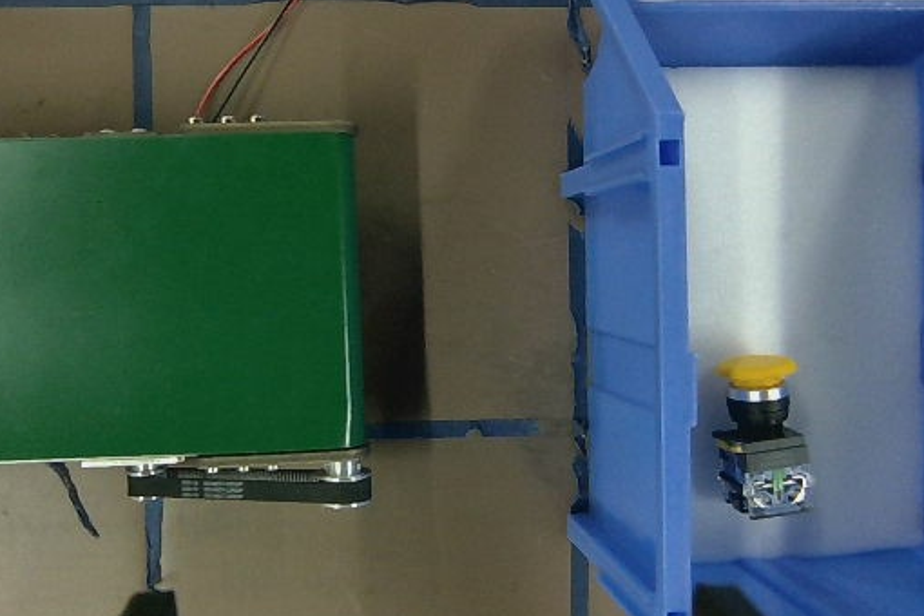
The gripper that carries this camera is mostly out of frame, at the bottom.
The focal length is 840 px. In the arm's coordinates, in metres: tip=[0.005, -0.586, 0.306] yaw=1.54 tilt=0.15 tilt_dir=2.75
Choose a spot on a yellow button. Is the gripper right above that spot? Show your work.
Yellow button: pixel (749, 372)
Spot straight below the gripper: (368, 440)
Gap right in the picture ≈ 0.190 m
Gap up in the picture ≈ 0.028 m
Picture right, in the arm's axes = (cos(yaw), sin(yaw)) = (cos(1.54), sin(1.54)) = (0.031, 1.000)
Picture up, in the arm's axes = (-sin(yaw), cos(yaw)) = (-1.000, 0.031)
Move = gap right × picture right + gap up × picture up = 0.190 × (0.031, 1.000) + 0.028 × (-1.000, 0.031) = (-0.022, 0.191) m
Target = tip + move = (0.005, -0.586) + (-0.022, 0.191) = (-0.017, -0.395) m
Distance to move = √((-0.022)² + 0.191²) = 0.192 m
Lined up (within 0.02 m)? 0.192 ≥ 0.02, so no
